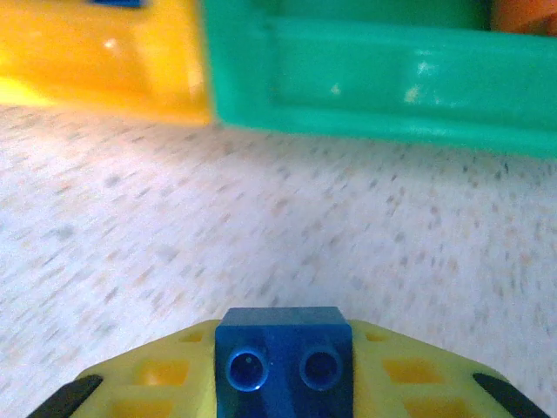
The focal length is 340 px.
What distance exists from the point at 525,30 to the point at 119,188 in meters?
0.136

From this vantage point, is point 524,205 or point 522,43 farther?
point 524,205

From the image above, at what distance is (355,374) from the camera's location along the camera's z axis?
6.8 centimetres

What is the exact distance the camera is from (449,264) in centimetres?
11.6

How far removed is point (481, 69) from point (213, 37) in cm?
6.1

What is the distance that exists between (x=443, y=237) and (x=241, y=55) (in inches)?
3.46

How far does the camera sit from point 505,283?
4.50 inches

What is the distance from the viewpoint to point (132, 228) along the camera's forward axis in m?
0.125

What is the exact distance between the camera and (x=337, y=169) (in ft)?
0.395

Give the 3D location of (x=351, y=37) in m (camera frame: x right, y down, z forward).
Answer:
(0.016, -0.039, 0.076)

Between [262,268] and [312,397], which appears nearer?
[312,397]

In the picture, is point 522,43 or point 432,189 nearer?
point 522,43

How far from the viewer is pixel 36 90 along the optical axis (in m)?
0.091

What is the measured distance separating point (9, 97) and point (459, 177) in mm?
141

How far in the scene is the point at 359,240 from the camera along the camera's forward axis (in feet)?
0.389

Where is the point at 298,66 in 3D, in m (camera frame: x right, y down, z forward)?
(0.004, -0.034, 0.080)

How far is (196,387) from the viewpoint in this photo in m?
0.059
